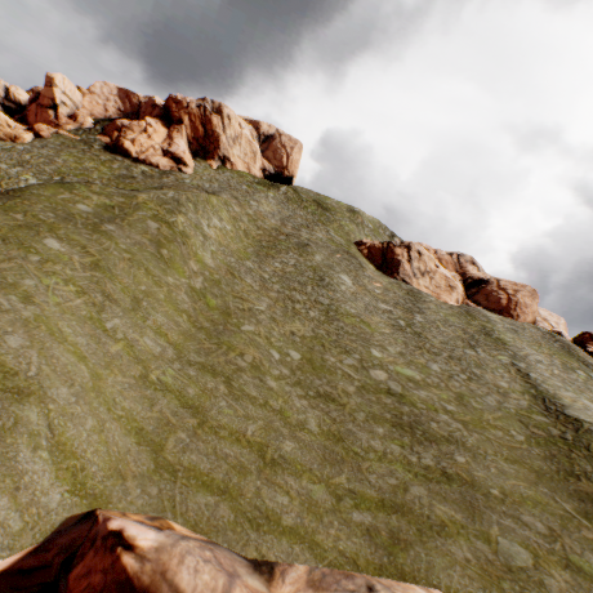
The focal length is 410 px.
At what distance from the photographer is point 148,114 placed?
227ft

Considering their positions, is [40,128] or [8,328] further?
[40,128]

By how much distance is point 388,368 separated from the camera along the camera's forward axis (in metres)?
28.0

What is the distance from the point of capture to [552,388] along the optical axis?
3098 cm

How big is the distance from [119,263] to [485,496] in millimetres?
21567

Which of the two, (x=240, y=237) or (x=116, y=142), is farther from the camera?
(x=116, y=142)

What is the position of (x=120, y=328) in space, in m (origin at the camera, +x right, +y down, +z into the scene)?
(-7.99, 1.46, 18.50)

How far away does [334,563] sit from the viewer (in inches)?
481

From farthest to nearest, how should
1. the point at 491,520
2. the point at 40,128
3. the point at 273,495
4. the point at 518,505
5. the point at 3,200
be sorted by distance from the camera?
1. the point at 40,128
2. the point at 3,200
3. the point at 518,505
4. the point at 491,520
5. the point at 273,495

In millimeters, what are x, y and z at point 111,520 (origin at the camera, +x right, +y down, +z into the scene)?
(-3558, 4306, 7638)

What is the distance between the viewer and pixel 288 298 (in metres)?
33.9

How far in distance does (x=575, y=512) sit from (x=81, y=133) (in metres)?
71.4

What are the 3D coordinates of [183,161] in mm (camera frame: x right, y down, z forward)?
(-17017, -20132, 62944)

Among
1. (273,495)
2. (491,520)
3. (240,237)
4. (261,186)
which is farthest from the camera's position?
(261,186)

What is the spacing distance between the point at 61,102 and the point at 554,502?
3059 inches

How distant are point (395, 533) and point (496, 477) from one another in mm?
7362

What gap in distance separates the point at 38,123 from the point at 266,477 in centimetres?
7058

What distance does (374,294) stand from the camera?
44305 millimetres

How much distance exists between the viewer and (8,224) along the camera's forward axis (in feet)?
67.5

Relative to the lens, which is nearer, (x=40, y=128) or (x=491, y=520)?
(x=491, y=520)

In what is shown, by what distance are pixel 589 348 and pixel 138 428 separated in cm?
5483

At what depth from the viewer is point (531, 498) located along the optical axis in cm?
1776

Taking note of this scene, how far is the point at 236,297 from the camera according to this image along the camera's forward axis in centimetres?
3013
